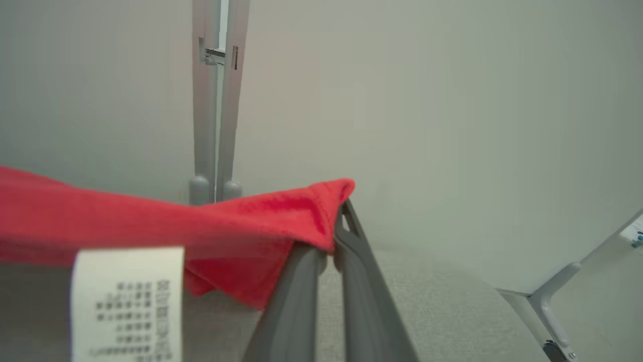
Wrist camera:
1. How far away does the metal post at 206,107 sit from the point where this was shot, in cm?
45.0
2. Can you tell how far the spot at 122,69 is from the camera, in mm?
399
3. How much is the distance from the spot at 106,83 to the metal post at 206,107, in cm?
16.4
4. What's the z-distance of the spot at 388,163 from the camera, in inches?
20.7
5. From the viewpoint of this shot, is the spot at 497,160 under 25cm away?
no
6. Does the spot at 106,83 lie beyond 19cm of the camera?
yes
